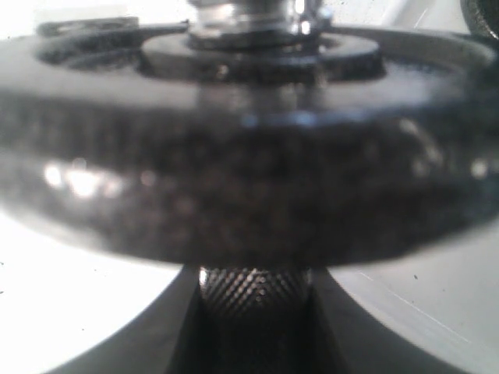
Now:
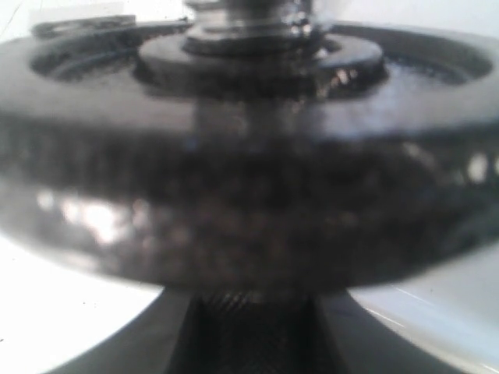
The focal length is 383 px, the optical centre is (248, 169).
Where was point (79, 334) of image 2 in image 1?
[81, 299]
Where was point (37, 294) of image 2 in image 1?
[45, 251]
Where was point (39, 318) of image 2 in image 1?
[43, 276]
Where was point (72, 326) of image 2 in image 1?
[75, 290]
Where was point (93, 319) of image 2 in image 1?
[99, 287]
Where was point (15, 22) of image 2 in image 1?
out of view
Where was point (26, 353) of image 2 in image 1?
[23, 309]
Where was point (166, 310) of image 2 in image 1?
on the gripper
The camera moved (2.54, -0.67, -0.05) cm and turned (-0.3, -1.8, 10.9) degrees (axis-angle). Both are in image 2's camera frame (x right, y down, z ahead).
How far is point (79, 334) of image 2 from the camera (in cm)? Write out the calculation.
In image 1: (81, 299)
Lens distortion: small
Without the rotation = (81, 299) rotated by (0.3, 1.8, -10.9) degrees = (122, 323)
Disparity in x = 122 - 79 = 43 px
Pixels from centre = 122 - 248 = -126 px
Depth = (focal length × move right - pixels from centre × move ahead) / disparity = (383 × 2.54 - (-126) × (-0.05)) / 43 = (972.82 - 6.3) / 43 = 966.52 / 43 = 22.5 cm
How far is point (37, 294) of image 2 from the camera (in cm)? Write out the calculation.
In image 1: (45, 251)
Lens distortion: small
Without the rotation = (45, 251) rotated by (0.3, 1.8, -10.9) degrees = (79, 283)
Disparity in x = 79 - 37 = 42 px
Pixels from centre = 79 - 248 = -169 px
Depth = (focal length × move right - pixels from centre × move ahead) / disparity = (383 × 2.54 - (-169) × (-0.05)) / 42 = (972.82 - 8.45) / 42 = 964.37 / 42 = 23.0 cm
